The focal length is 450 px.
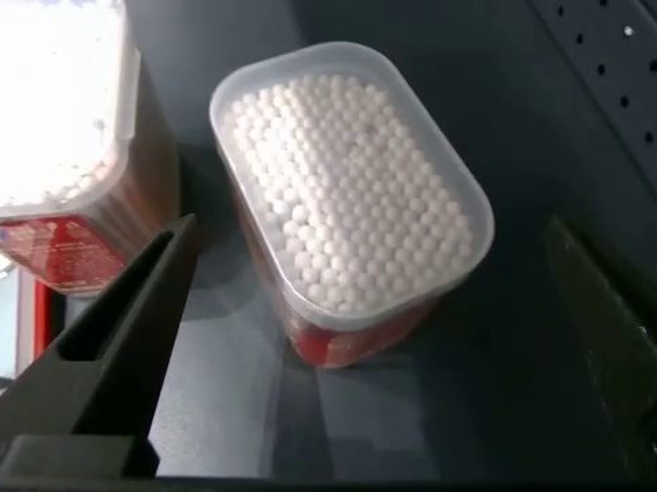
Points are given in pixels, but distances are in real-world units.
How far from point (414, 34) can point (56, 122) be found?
228 millimetres

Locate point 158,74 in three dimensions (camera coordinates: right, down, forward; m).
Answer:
(-0.097, -0.098, 0.256)

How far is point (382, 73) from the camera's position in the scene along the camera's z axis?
142 mm

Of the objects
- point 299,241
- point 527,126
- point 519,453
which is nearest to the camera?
point 299,241

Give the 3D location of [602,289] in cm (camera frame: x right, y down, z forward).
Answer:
(5.7, 0.9, 9.2)

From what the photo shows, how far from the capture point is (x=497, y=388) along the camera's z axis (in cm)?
17.8

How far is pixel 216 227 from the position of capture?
20.9cm

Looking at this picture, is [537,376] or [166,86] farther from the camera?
[166,86]

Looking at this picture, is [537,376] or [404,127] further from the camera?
[537,376]

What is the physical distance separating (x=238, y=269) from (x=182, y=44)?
6.16 inches

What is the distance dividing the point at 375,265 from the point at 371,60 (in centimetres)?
6.8

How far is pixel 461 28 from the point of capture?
0.948ft

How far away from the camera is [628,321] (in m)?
0.084

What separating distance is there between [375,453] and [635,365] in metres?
0.106

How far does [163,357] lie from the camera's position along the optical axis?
103 millimetres

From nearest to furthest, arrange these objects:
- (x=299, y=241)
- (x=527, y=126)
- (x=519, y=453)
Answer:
(x=299, y=241) < (x=519, y=453) < (x=527, y=126)

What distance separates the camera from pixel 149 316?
94mm

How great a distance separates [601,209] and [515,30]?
14.0 centimetres

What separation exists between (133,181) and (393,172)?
77 millimetres

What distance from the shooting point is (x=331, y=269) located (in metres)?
0.118

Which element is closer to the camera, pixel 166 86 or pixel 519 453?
pixel 519 453

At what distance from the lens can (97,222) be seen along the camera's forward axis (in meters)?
0.126

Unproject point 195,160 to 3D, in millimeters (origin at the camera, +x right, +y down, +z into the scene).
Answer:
(-69, -44, 231)
